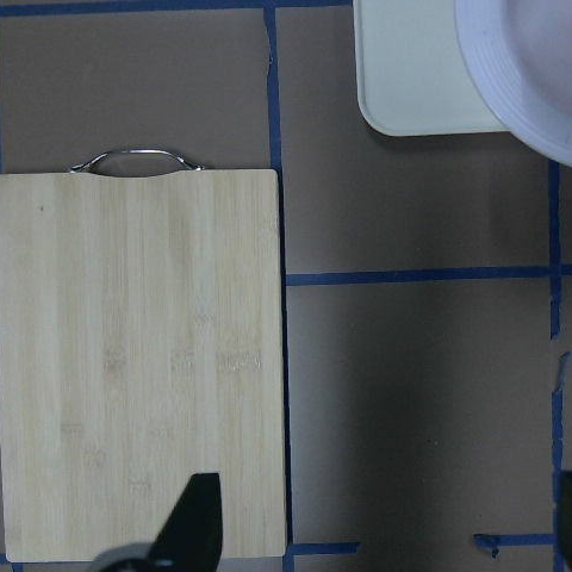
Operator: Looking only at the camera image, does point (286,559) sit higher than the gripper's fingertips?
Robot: No
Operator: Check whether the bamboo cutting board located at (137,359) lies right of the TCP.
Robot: No
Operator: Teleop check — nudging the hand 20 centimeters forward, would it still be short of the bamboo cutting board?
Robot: Yes
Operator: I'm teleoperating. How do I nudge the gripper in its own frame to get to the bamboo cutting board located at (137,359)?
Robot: Left: 19.0 centimeters, down: 3.9 centimeters and forward: 30.9 centimeters
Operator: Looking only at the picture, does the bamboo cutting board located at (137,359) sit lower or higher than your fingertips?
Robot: Higher
